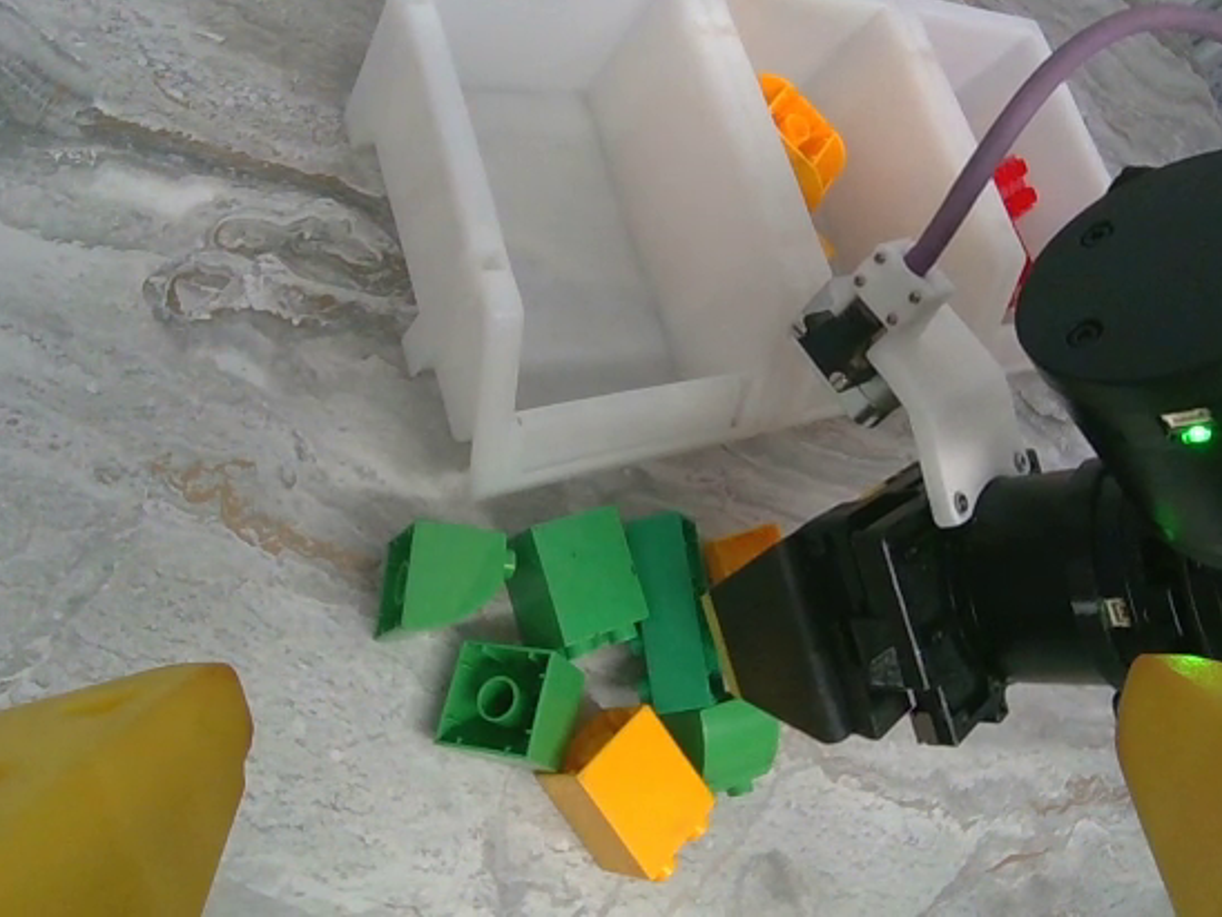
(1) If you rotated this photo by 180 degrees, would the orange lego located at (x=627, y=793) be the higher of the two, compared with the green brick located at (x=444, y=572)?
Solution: yes
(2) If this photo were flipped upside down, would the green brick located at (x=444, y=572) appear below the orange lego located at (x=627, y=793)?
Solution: yes
